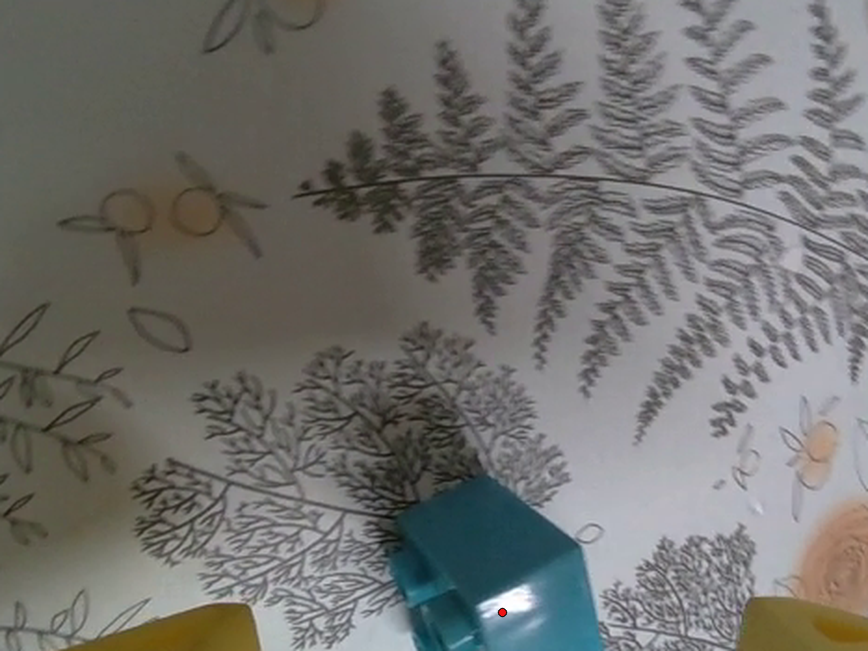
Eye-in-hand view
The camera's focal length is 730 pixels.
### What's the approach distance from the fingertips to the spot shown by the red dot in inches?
Around 0.3 inches.

